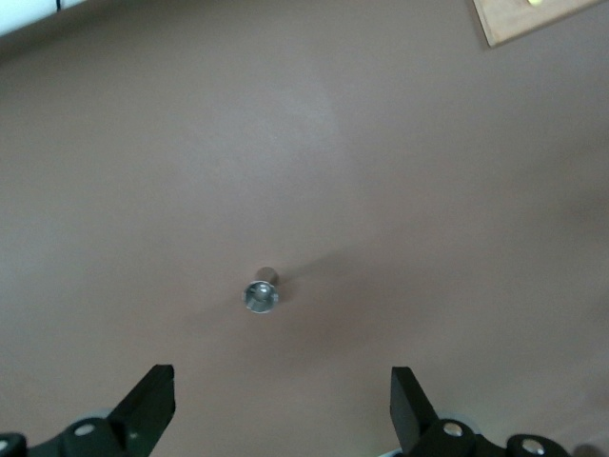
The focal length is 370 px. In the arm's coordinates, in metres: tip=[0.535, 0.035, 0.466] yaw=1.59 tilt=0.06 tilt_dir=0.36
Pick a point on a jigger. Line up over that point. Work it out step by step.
Jigger: pixel (261, 294)
Where the gripper would land: (296, 227)
Gap right in the picture ≈ -0.052 m
Gap up in the picture ≈ -0.083 m
Picture right, in the arm's axes = (cos(yaw), sin(yaw)) = (cos(1.59), sin(1.59)) = (-0.019, 1.000)
Picture up, in the arm's axes = (-sin(yaw), cos(yaw)) = (-1.000, -0.019)
Move = gap right * picture right + gap up * picture up = -0.052 * (-0.019, 1.000) + (-0.083) * (-1.000, -0.019) = (0.084, -0.050) m
Goal = tip + move = (0.535, 0.035) + (0.084, -0.050) = (0.619, -0.015) m
Distance to move = sqrt(0.084^2 + (-0.050)^2) = 0.098 m
Lined up before moving (within 0.02 m)? 0.098 >= 0.02, so no
